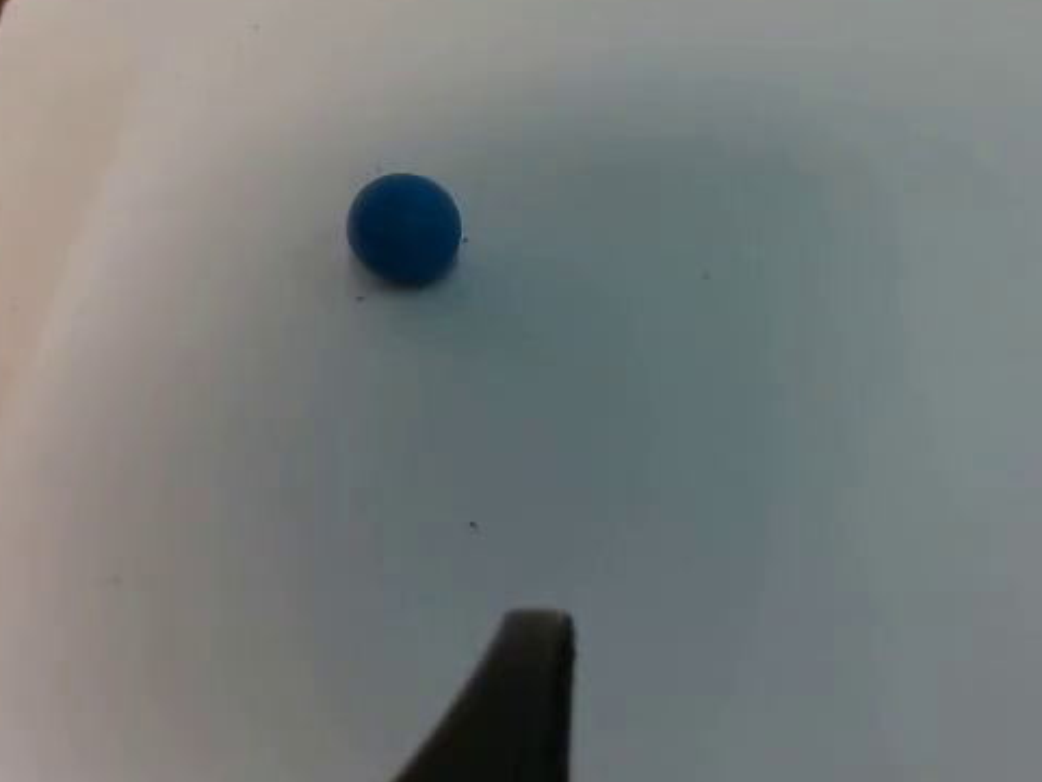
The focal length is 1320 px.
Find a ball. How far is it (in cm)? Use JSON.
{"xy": [404, 228], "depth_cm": 48.7}
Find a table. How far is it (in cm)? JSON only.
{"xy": [908, 339], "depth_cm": 48.8}
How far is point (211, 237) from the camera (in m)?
0.535
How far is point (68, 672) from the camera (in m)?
0.408
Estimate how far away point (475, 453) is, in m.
0.459
